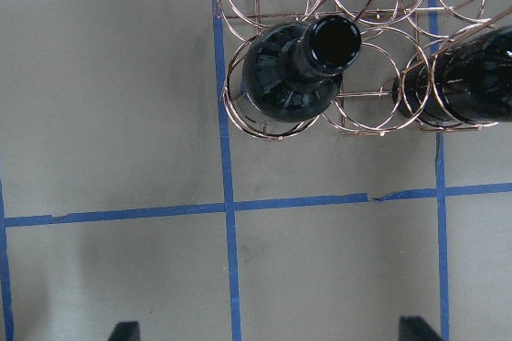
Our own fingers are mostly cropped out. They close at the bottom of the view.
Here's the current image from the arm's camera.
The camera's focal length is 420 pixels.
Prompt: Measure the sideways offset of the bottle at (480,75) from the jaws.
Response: right 16.4 cm

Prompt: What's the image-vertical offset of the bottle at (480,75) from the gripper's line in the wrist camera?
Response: up 11.5 cm

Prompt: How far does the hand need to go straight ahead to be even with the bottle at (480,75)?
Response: around 15.4 cm

